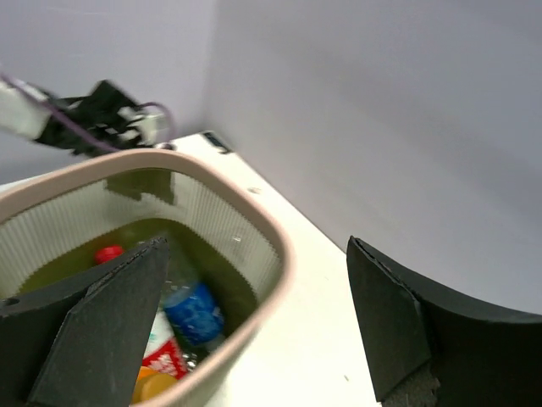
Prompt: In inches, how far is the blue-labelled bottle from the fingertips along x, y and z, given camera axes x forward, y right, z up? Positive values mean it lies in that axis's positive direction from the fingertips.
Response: (11.8, -3.9, -4.8)

